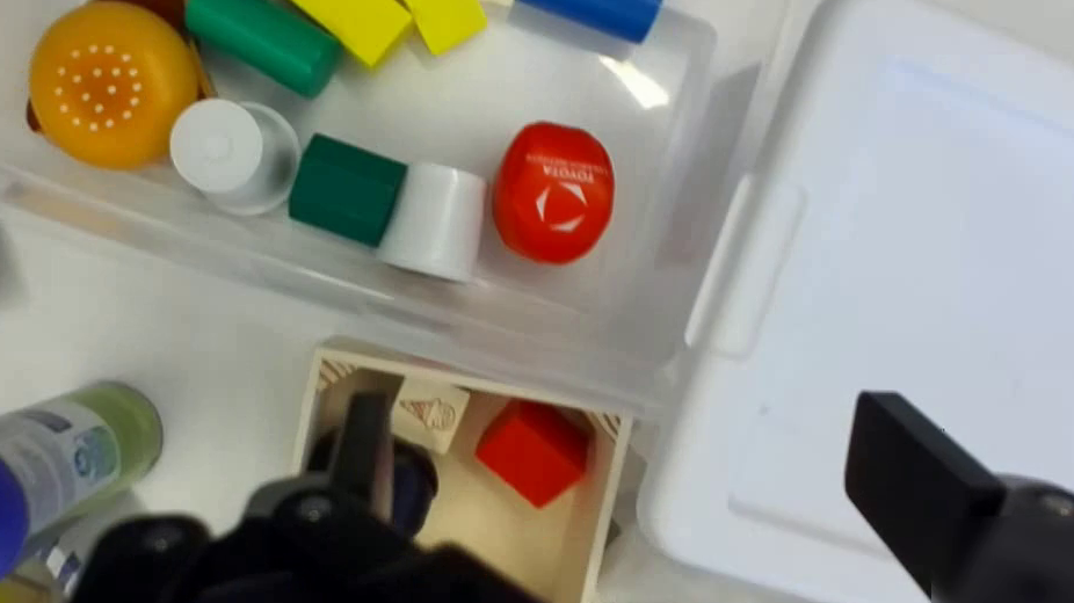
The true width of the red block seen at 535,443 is 46 millimetres.
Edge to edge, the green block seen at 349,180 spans 42 millimetres.
